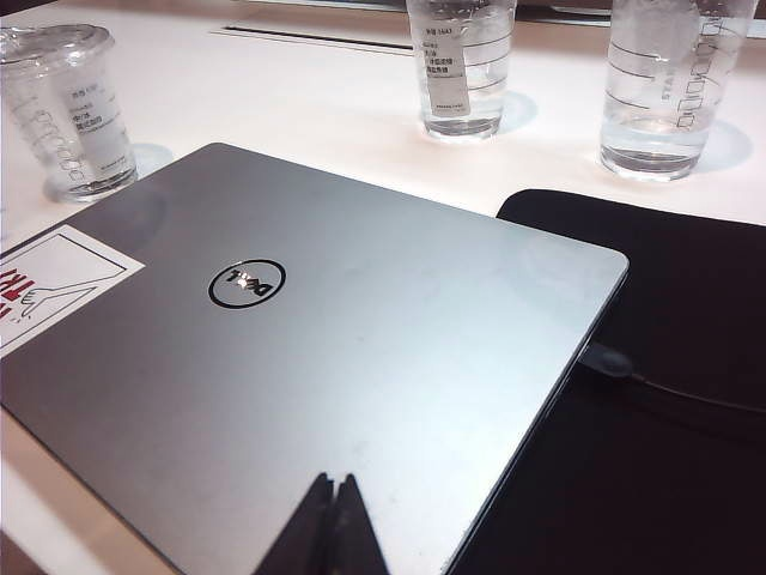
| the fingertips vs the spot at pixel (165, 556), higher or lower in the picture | higher |
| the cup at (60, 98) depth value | 358 mm |
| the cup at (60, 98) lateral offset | 214 mm left |
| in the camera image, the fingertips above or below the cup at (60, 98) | below |
